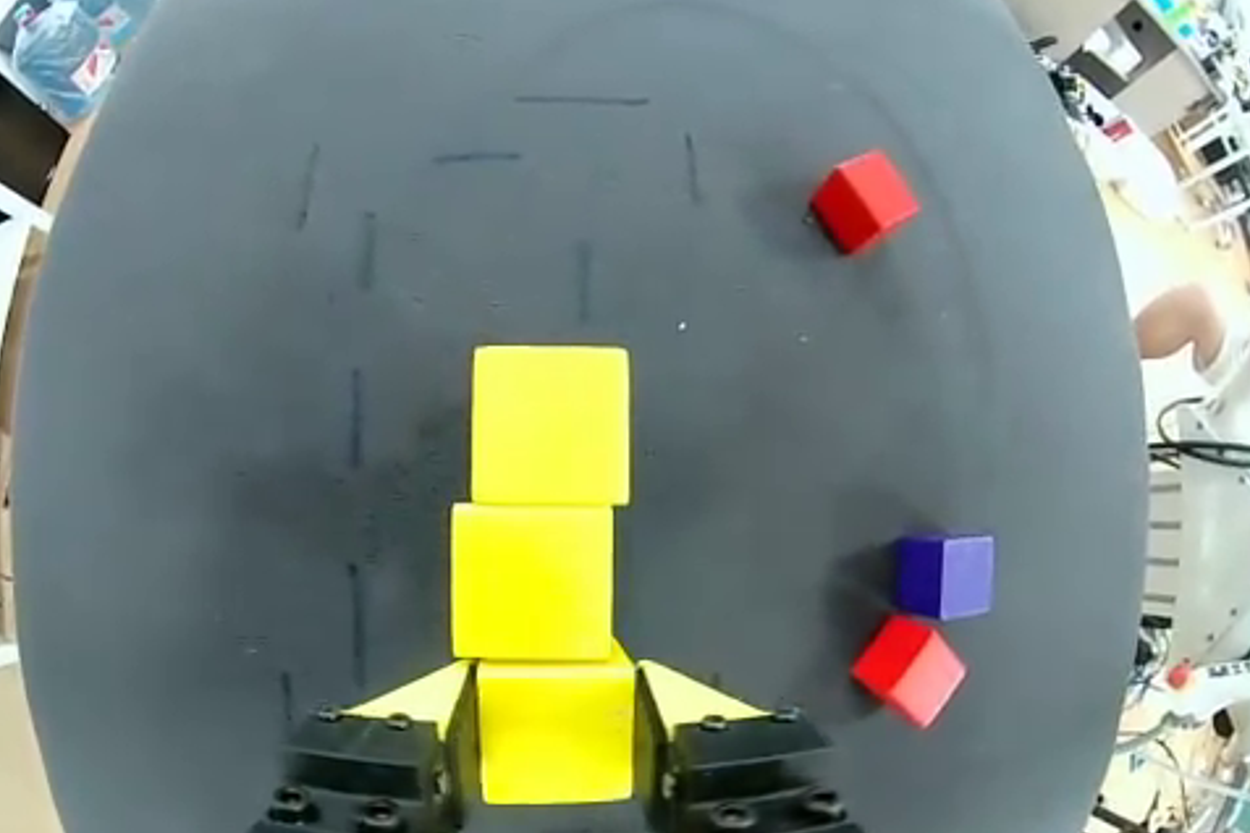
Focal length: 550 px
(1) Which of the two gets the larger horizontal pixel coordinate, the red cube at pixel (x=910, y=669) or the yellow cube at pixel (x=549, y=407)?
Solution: The red cube.
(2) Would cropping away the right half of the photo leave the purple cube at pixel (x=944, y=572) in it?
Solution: No.
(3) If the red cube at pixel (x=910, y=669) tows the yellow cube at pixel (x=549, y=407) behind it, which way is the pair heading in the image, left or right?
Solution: Right.
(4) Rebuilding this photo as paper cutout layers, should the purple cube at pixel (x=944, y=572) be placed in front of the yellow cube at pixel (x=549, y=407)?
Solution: No.
